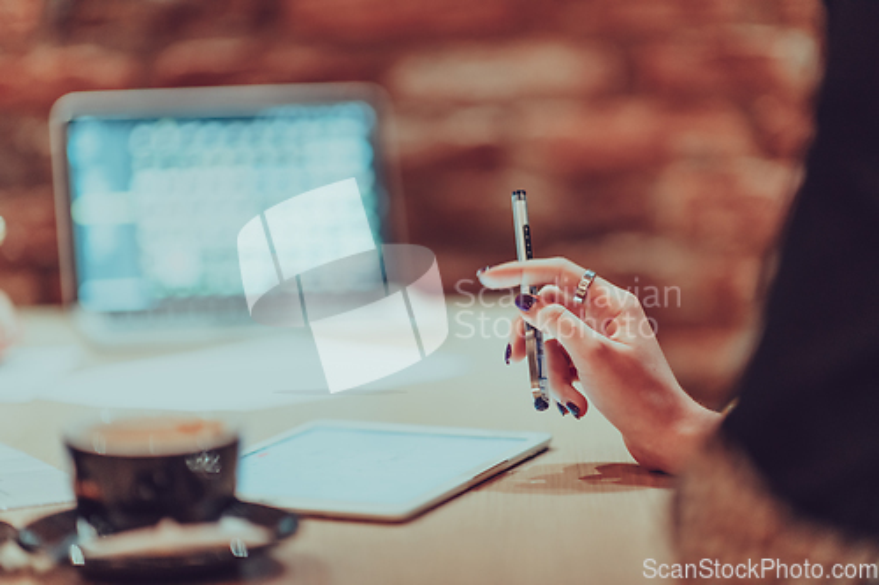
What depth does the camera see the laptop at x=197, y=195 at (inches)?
Around 49.3 inches.
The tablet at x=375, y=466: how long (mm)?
I make the tablet at x=375, y=466 about 191 millimeters.
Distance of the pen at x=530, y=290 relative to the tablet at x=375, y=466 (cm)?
About 15.9 centimeters apart.
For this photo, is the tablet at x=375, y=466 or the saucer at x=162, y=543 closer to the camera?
The saucer is closest.
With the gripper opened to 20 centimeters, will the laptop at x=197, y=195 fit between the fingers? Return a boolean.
False
